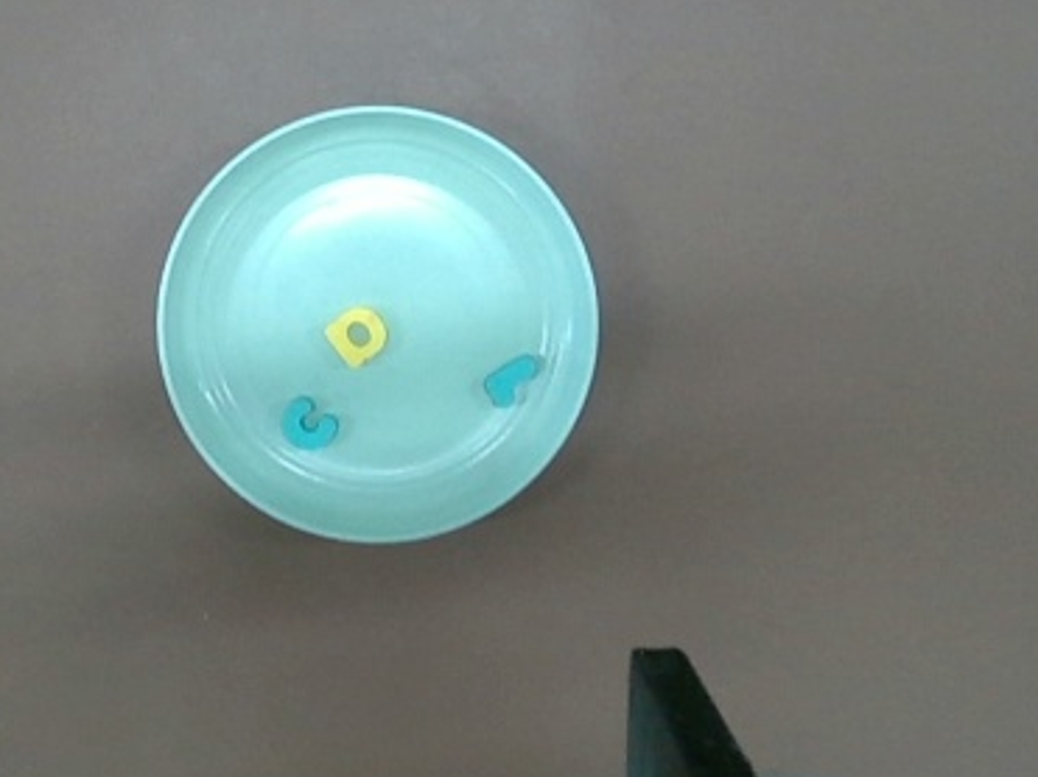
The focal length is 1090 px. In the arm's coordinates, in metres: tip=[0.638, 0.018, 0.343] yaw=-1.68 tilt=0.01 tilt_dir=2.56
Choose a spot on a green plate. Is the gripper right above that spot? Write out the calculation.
Green plate: pixel (381, 286)
Going straight down, the gripper lands at: (362, 327)
Error right in the picture ≈ 0.009 m
Error up in the picture ≈ 0.019 m
Picture right, in the arm's axes = (cos(yaw), sin(yaw)) = (cos(-1.68), sin(-1.68)) = (-0.109, -0.994)
Picture up, in the arm's axes = (-sin(yaw), cos(yaw)) = (0.994, -0.109)
Move = error right × picture right + error up × picture up = 0.009 × (-0.109, -0.994) + 0.019 × (0.994, -0.109) = (0.018, -0.011) m
New position = tip + move = (0.638, 0.018) + (0.018, -0.011) = (0.656, 0.007) m
Distance to move = √(0.018² + (-0.011)²) = 0.021 m
Lined up (within 0.02 m)? 0.021 ≥ 0.02, so no
